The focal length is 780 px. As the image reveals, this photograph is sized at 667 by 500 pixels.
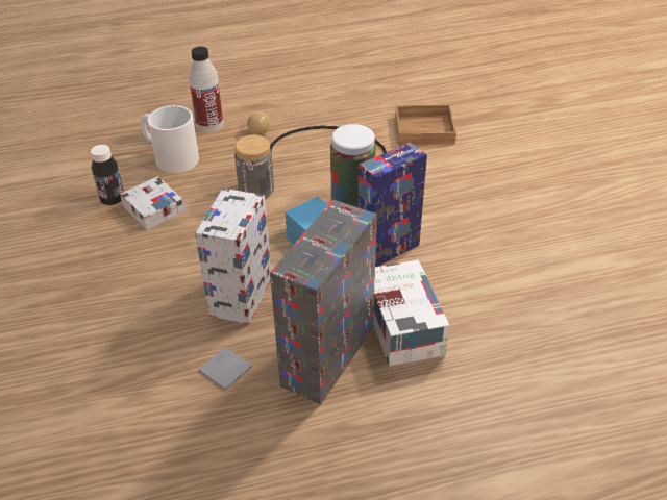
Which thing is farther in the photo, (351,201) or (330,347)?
(351,201)

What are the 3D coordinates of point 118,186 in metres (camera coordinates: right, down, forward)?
(-0.357, -0.105, 1.277)

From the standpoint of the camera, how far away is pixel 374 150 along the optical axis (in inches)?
46.05

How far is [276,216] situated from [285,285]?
40.6 cm

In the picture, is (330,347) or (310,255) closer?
(310,255)

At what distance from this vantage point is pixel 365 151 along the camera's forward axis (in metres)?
1.15

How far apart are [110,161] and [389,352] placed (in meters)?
0.56

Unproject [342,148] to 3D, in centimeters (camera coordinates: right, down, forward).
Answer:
(1.3, -14.9, 114.8)

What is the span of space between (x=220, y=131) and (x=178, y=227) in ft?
0.90

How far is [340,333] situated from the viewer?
3.168 ft

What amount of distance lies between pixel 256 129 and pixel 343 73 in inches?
11.14

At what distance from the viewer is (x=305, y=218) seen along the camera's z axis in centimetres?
117.5

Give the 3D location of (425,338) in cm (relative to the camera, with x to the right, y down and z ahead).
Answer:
(11.9, 11.4, 101.2)

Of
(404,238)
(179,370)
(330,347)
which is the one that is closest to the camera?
(330,347)

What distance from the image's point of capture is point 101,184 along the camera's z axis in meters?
1.26

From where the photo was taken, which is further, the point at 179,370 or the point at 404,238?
the point at 404,238

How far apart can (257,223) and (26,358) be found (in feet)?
1.21

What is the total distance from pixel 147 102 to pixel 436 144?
574 mm

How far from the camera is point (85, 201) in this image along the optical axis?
1.30 meters

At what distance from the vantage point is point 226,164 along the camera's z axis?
1.37m

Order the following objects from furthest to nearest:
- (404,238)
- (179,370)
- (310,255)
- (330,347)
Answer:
(404,238), (179,370), (330,347), (310,255)

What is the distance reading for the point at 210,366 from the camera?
3.381 ft

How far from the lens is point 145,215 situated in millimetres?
1227
